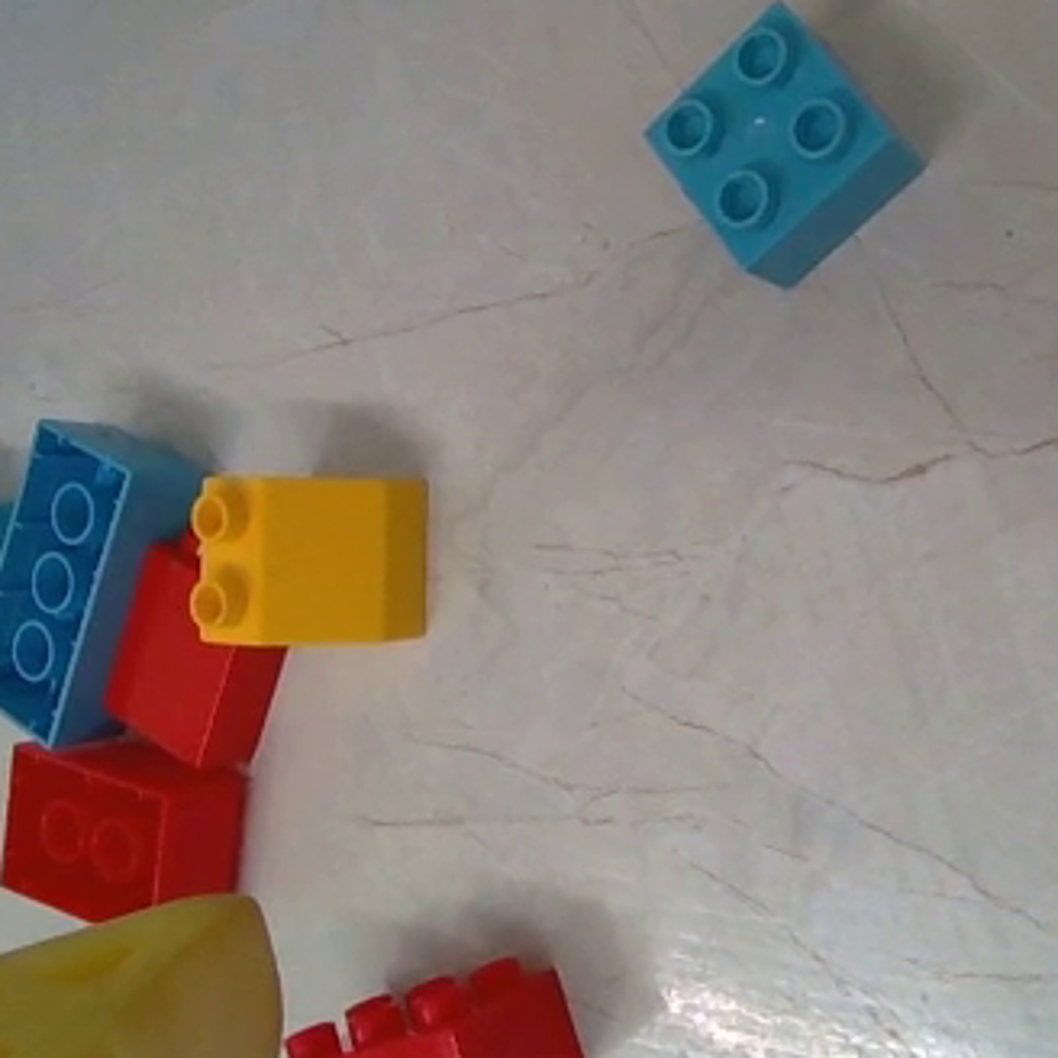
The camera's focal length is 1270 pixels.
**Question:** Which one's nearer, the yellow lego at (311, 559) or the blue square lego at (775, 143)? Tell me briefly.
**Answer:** The closer one is the blue square lego.

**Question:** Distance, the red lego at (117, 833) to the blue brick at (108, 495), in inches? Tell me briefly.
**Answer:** Roughly 2.8 inches.

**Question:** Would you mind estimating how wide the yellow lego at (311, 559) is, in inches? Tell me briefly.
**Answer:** I'd estimate 1.6 inches.

